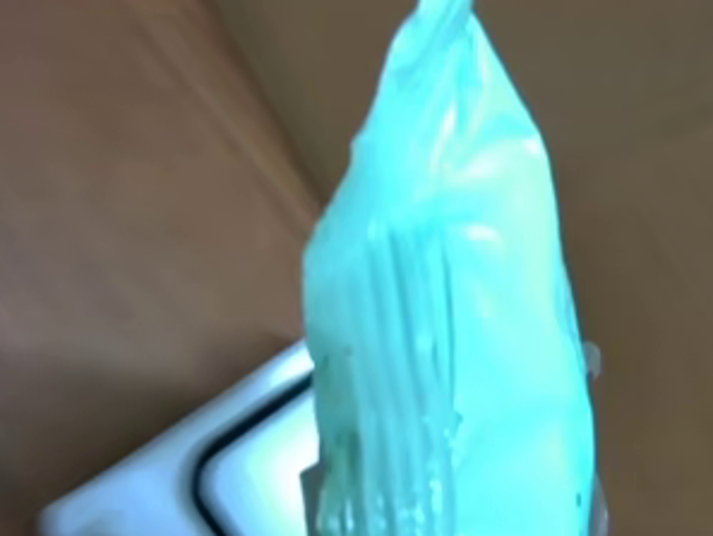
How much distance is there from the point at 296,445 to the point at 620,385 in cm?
12.8

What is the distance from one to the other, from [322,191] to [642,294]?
6.42 inches

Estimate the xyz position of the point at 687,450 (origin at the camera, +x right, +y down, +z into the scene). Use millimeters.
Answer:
(124, 69, 275)

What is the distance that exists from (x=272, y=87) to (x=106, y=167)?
0.09 metres

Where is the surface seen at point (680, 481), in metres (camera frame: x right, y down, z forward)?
(0.124, 0.082, 0.283)

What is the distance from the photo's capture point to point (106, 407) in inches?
11.67

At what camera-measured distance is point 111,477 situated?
0.769ft

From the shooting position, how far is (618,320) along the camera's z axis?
27.8 centimetres

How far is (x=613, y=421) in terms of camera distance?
0.974ft

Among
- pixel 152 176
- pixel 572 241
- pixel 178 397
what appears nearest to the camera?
pixel 572 241

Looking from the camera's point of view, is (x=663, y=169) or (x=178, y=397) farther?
(x=178, y=397)

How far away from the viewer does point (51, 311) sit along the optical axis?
0.984 ft

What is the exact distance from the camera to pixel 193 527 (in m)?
0.23

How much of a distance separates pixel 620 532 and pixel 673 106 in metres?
0.18

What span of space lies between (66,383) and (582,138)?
201 millimetres

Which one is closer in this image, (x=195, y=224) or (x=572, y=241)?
(x=572, y=241)

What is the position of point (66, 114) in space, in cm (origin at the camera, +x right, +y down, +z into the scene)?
(-11.3, -6.0, 32.9)

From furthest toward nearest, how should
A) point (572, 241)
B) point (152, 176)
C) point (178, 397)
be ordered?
point (152, 176)
point (178, 397)
point (572, 241)

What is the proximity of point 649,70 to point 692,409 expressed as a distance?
0.400 feet

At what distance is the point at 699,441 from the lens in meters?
0.27

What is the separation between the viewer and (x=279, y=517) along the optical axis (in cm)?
23.4

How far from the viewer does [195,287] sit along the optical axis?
329 millimetres

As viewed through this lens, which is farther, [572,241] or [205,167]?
[205,167]
